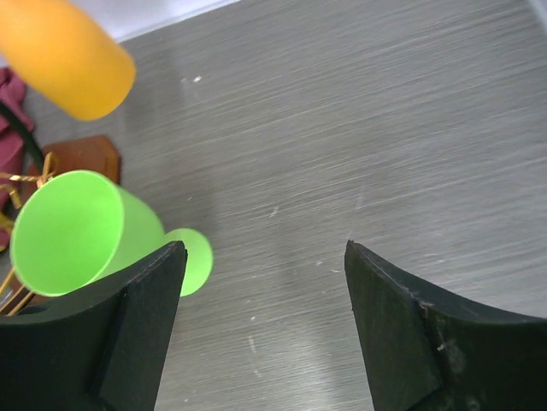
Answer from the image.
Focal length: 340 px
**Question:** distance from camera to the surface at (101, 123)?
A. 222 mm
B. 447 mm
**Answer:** B

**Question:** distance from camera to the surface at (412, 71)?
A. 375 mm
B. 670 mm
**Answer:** A

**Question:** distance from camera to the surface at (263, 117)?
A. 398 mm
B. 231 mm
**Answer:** A

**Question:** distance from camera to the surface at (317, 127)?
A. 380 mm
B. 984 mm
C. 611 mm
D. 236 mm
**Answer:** A

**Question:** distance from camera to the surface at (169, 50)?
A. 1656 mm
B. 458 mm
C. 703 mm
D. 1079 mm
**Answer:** B

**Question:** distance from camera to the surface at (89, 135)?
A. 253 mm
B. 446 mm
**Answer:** B

